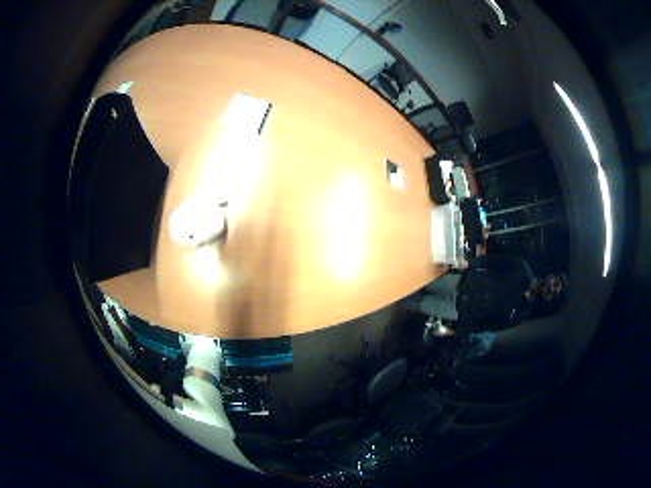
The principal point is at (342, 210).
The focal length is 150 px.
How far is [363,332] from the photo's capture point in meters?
1.330

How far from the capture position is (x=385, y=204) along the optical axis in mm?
751

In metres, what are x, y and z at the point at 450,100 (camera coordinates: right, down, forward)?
(2.114, -2.129, 2.211)

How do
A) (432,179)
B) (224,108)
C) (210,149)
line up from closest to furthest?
(210,149) → (224,108) → (432,179)

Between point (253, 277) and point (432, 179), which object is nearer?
point (253, 277)

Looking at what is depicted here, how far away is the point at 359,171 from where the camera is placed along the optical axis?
0.677 metres

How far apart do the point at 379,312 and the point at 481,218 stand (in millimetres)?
1503

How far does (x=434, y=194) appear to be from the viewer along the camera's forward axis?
1.101m

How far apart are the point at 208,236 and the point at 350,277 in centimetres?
47.4

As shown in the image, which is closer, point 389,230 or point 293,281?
point 293,281

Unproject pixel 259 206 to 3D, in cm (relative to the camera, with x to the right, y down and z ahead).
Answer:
(-24.4, -0.3, 40.2)

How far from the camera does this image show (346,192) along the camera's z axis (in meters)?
0.610

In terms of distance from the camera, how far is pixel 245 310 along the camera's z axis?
31.3cm

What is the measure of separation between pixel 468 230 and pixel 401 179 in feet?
3.643

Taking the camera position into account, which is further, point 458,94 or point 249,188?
point 458,94

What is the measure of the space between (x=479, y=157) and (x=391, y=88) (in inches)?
139.31

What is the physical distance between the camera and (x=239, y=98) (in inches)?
15.54

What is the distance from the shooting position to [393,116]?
41.57 inches

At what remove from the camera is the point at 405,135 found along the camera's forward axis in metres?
1.109

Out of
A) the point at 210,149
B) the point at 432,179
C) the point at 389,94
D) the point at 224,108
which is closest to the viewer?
the point at 210,149

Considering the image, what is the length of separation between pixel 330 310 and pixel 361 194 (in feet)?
1.549

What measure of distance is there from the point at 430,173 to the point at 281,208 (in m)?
1.189

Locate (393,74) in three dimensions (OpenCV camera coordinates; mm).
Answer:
(792, -2150, 1873)
